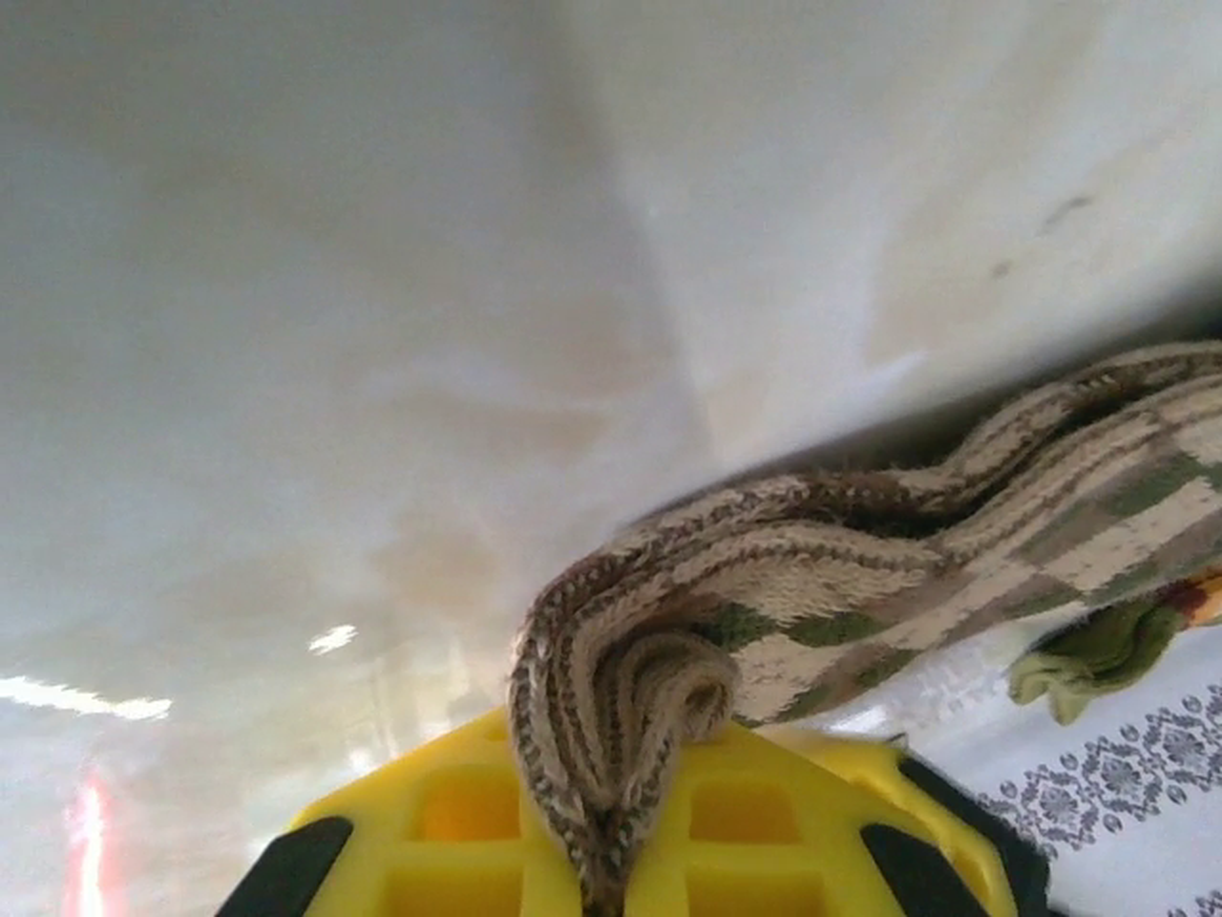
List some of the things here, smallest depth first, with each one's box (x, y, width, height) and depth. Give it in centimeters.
- green cloth: [1010, 596, 176, 128], 24.1 cm
- white patterned cloth: [909, 629, 313, 288], 65.7 cm

